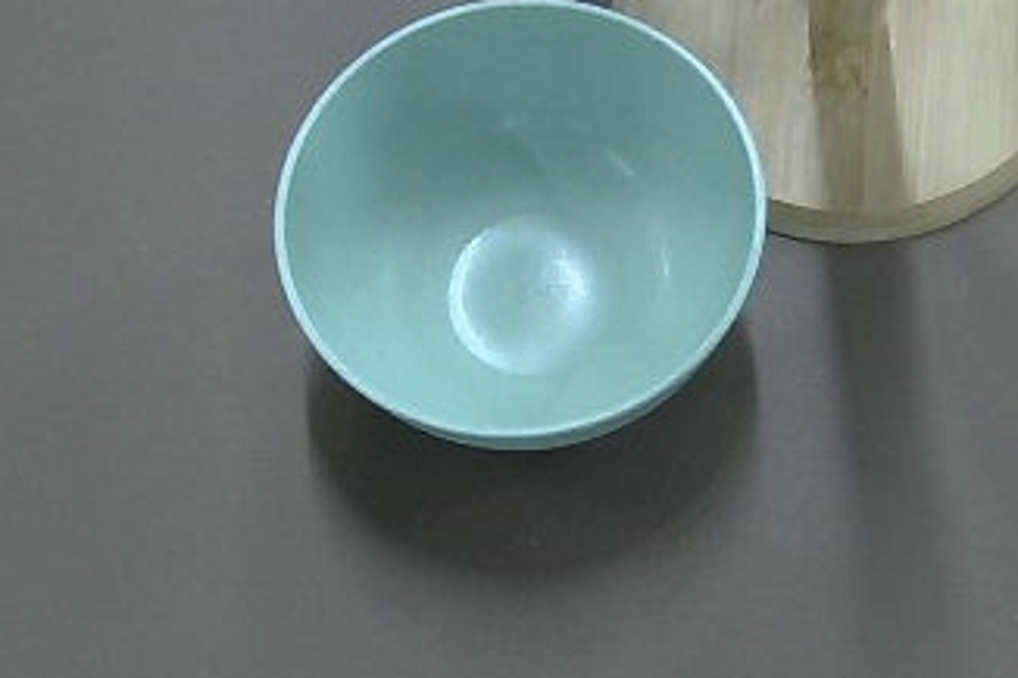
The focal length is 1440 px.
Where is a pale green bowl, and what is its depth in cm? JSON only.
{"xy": [519, 217], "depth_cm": 44.1}
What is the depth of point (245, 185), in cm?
46.2
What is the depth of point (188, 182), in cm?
46.4
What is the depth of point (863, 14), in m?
0.435
